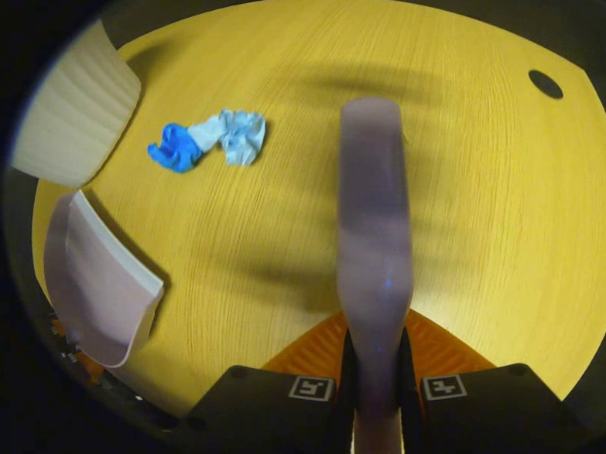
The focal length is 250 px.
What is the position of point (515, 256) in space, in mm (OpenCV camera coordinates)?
(153, 28, 131)

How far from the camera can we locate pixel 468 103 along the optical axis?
0.494 ft

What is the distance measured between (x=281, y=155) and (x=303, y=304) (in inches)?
4.89

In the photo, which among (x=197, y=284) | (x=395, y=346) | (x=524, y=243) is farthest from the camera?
(x=197, y=284)

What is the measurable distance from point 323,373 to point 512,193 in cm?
18.7

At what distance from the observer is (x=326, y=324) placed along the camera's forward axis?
0.399 ft

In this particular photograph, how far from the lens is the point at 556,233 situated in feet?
0.399

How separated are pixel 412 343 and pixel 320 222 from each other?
0.107 metres

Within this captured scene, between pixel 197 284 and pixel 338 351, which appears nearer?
pixel 338 351

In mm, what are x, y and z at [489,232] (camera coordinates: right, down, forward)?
(130, 6, 139)

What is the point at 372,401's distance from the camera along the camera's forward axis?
0.089 m

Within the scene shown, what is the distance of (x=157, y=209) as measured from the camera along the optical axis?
210mm

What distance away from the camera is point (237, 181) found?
0.191 meters

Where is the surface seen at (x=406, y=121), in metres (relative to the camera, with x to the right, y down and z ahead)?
(0.076, -0.093, 0.162)

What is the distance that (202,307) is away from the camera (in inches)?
7.36

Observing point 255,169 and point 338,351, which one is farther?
point 255,169

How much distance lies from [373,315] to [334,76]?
0.211 meters

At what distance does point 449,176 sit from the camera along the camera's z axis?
151 mm

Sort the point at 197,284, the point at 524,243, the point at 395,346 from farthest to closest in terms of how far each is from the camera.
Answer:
1. the point at 197,284
2. the point at 524,243
3. the point at 395,346

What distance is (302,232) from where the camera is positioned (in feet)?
0.567

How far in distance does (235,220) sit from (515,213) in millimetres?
215

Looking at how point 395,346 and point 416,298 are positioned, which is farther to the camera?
point 416,298

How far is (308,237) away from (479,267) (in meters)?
0.124
